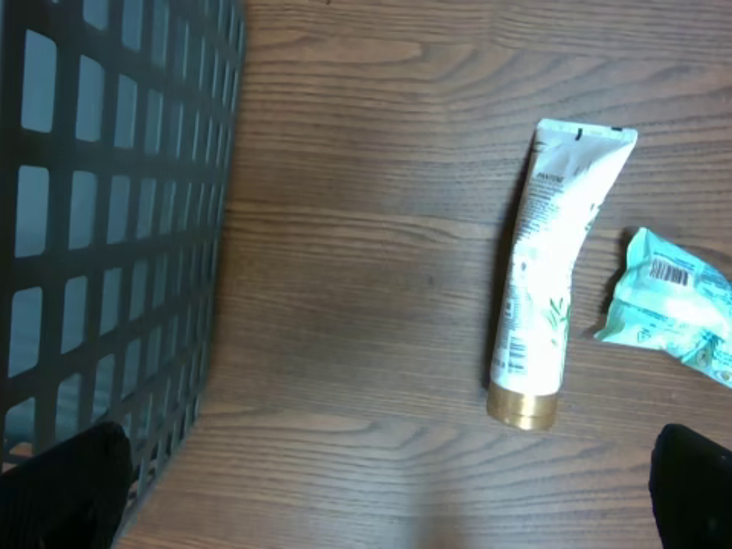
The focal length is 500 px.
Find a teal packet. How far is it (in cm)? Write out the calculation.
Pixel: (705, 319)
Endpoints: (683, 364), (719, 271)
Size in pixels = √((719 − 683)² + (364 − 271)²) = 100 px
Physical size ≈ 6.7 cm
Distance from the camera = focal length × physical size ÷ size in pixels = 500 × 6.7 ÷ 100 = 33.5 cm
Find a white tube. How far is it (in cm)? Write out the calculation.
Pixel: (580, 154)
Endpoints: (521, 426), (588, 125)
Size in pixels = √((588 − 521)² + (426 − 125)²) = 308 px
Physical size ≈ 20.3 cm
Distance from the camera = focal length × physical size ÷ size in pixels = 500 × 20.3 ÷ 308 = 33.0 cm
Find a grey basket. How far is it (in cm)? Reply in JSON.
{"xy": [64, 168], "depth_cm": 15.2}
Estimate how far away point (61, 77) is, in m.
0.143
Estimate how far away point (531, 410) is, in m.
0.335
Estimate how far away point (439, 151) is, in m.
0.359
